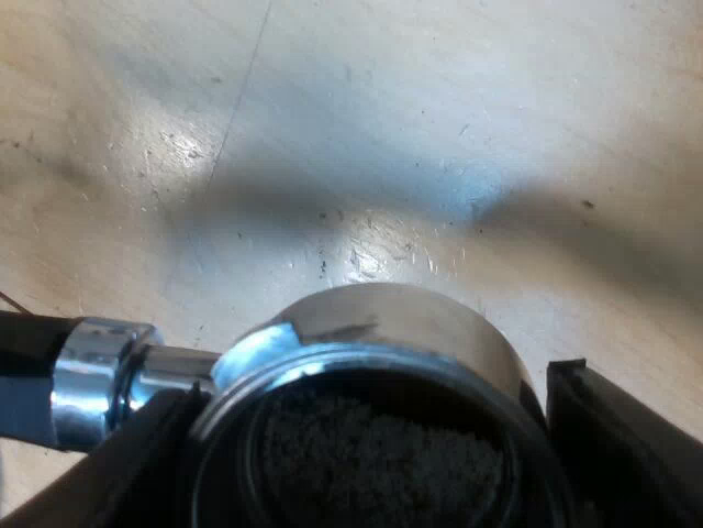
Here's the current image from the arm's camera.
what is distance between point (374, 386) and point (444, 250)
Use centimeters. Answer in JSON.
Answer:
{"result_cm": 16.2}
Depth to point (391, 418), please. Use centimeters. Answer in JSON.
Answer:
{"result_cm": 11.9}
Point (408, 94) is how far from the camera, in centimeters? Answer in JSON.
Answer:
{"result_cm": 26.5}
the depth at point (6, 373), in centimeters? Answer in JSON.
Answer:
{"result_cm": 13.0}
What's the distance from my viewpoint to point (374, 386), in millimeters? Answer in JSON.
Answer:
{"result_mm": 115}
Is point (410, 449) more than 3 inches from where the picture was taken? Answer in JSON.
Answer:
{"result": true}
